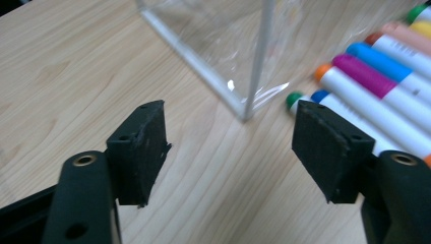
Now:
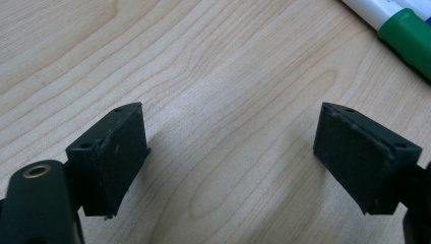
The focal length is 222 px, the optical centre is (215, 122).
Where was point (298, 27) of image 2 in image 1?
[297, 203]
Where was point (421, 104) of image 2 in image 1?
out of view
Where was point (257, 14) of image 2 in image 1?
[256, 188]
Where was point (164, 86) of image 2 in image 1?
out of view
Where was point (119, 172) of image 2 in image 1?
on the gripper
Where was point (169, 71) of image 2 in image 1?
out of view
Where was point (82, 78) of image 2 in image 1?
out of view
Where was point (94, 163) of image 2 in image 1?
on the gripper
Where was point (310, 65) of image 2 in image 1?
out of view
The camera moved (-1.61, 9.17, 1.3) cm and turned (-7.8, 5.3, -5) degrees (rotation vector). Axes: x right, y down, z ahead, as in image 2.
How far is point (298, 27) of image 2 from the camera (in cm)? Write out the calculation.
In image 1: (297, 203)
Lens distortion: small
Without the rotation = (297, 203) rotated by (7.8, -5.3, 5) degrees = (266, 174)
Shift in y = 174 - 27 = 147 px
Pixels from centre = 174 - 122 = 52 px
Depth = (focal length * move down - pixels from centre * move ahead) / shift = (222 * 9.17 - 52 * 1.3) / 147 = (2035.74 - 67.6) / 147 = 1968.14 / 147 = 13.4 cm
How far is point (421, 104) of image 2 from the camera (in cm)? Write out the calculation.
In image 1: out of view, so can't triangulate
Depth: about 11.2 cm
